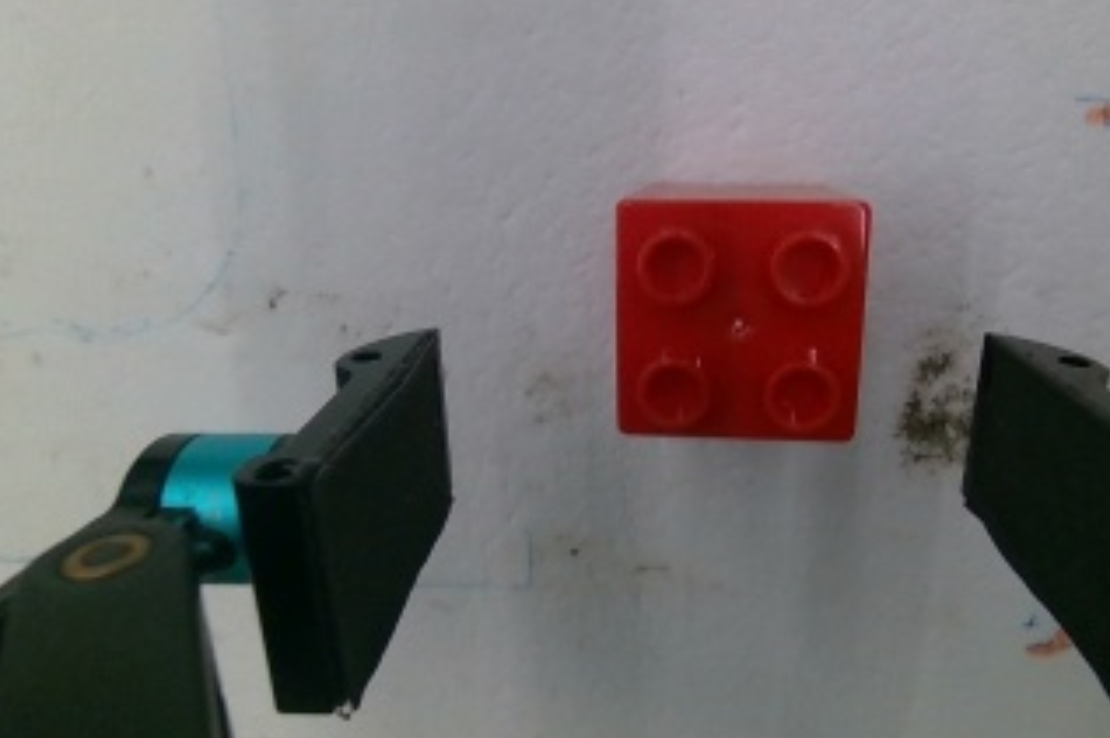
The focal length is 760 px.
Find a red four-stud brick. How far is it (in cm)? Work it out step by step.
Position in the image: (744, 313)
Edges: (618, 318), (863, 318)
Span in pixels = 863 - 618 = 245 px
Physical span ≈ 2.9 cm
Depth = focal length × physical span / span in pixels = 760 × 2.9 / 245 = 9.0 cm
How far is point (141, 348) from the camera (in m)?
0.146
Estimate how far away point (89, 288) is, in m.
0.144
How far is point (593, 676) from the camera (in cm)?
15.4
